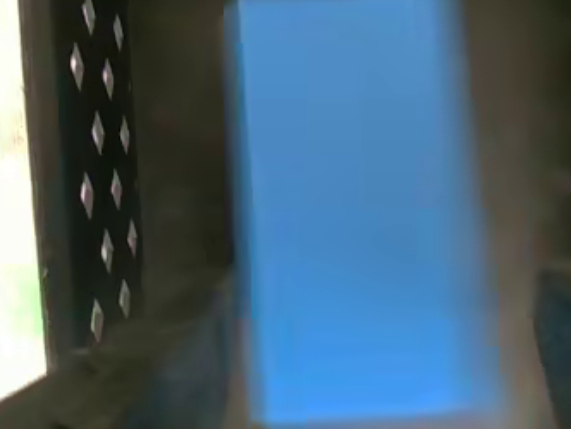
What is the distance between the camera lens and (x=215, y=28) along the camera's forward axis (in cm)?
17.2

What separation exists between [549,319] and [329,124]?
3.60 inches

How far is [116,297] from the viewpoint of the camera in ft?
0.485

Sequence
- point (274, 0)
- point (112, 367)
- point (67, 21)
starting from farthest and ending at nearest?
point (274, 0) > point (67, 21) > point (112, 367)

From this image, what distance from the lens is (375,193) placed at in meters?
0.177

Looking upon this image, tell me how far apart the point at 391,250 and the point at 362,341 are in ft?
0.084

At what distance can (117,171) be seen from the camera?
15.5cm

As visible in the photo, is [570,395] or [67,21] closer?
[570,395]

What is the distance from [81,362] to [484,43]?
0.139 metres

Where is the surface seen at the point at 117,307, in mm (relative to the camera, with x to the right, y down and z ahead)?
(-36, 20, 149)

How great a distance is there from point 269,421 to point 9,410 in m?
0.124

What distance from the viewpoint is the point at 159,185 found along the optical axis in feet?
0.572

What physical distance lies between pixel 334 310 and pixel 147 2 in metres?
0.093

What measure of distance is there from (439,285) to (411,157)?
35 millimetres

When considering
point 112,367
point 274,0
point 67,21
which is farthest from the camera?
point 274,0

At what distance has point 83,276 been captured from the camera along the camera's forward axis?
12.8 cm

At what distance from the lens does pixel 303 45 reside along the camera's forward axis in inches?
6.81

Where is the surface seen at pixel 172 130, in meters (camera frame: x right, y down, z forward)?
(-0.028, -0.022, 0.173)

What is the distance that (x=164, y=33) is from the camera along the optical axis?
171mm

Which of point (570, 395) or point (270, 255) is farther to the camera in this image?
point (270, 255)

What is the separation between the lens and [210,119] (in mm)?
174

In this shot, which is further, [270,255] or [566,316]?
[270,255]

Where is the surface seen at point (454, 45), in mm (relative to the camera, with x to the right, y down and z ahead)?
(45, -44, 174)
